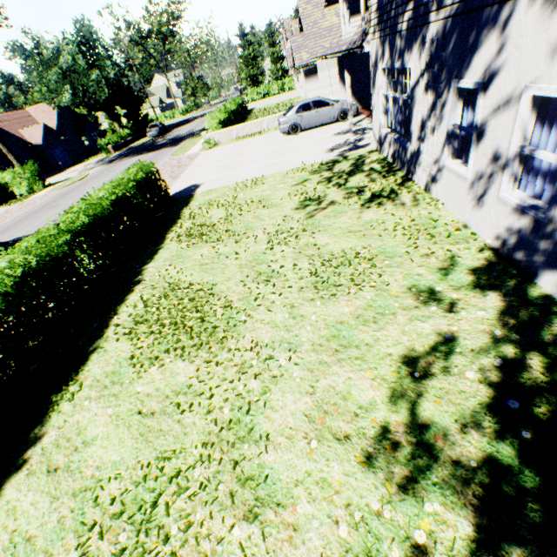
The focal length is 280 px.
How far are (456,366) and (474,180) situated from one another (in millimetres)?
3801

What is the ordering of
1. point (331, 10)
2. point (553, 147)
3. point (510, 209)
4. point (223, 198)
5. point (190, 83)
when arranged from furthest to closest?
point (190, 83) → point (331, 10) → point (223, 198) → point (510, 209) → point (553, 147)

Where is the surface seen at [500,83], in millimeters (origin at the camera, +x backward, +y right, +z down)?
(-4258, 3400, -2987)

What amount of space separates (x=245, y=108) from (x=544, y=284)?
4020 cm

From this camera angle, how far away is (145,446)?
3801 mm

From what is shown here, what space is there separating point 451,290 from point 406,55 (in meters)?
6.41

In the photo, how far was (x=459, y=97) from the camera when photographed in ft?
18.2

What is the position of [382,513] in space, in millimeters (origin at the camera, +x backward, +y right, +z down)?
(-2688, 1004, 2263)

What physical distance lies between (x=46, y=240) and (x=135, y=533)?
6.77 metres

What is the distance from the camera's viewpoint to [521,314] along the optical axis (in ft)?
13.1

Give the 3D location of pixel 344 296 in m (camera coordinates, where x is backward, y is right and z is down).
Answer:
(-5.16, 1.22, 0.33)

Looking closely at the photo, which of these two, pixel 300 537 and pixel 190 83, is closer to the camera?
pixel 300 537

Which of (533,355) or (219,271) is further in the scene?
(219,271)

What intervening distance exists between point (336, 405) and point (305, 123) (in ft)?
57.0

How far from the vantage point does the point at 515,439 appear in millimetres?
2885

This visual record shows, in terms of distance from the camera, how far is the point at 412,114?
7441mm

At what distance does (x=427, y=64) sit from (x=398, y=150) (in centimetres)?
290

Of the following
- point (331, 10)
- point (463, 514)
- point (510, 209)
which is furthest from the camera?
point (331, 10)

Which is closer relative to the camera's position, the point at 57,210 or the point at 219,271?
the point at 219,271

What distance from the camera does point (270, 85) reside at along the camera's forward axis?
46.3m

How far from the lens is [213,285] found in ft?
21.3

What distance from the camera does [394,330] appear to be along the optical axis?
4297 millimetres

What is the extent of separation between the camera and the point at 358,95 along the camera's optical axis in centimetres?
1884
